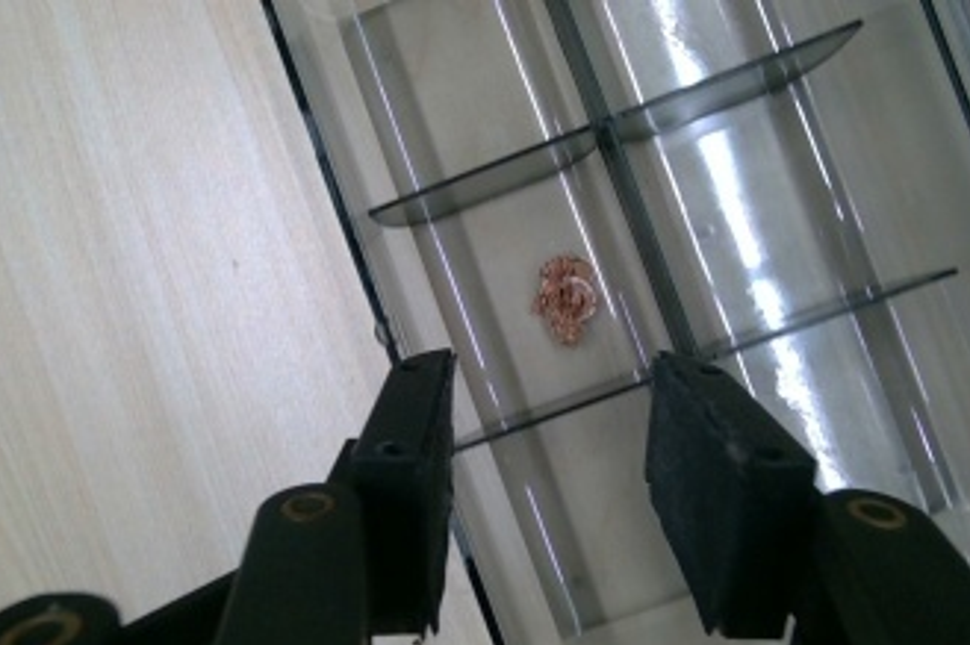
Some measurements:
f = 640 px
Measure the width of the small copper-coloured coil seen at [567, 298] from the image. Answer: 1.6 centimeters
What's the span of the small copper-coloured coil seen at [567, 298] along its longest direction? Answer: 2.4 centimeters
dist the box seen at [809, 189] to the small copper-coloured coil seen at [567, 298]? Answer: 6.9 centimeters
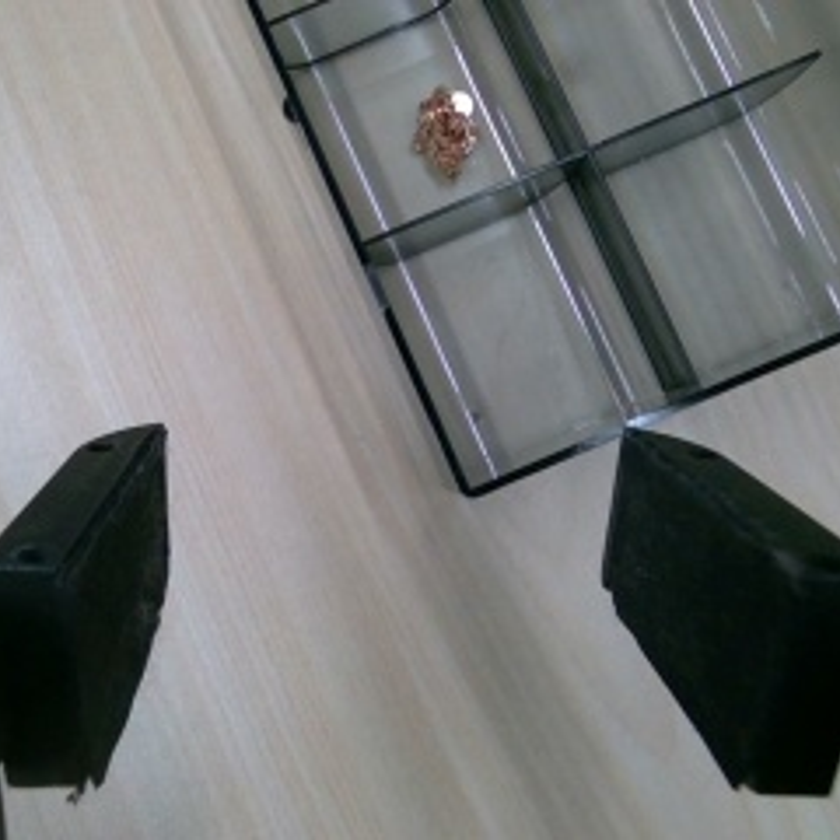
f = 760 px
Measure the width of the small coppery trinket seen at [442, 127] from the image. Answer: 1.6 centimeters
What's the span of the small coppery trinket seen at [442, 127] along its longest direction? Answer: 2.3 centimeters
